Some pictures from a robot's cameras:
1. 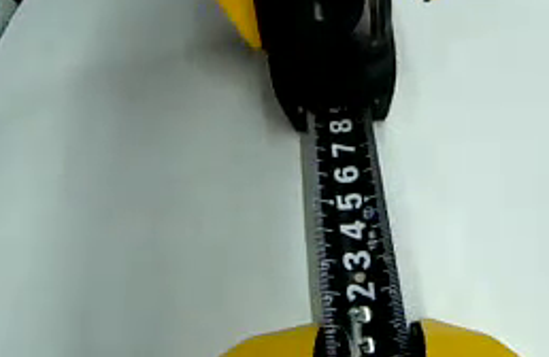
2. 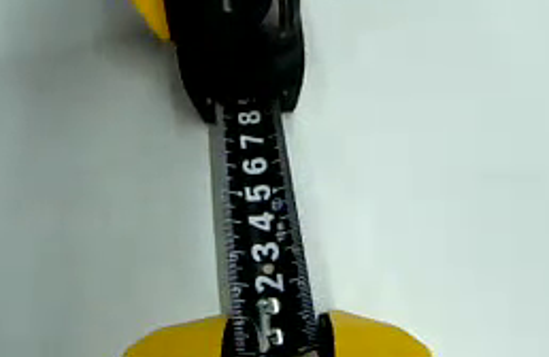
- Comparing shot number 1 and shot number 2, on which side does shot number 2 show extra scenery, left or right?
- Right.
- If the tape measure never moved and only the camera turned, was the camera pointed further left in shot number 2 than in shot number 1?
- No.
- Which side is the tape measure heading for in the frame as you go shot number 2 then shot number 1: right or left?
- Right.
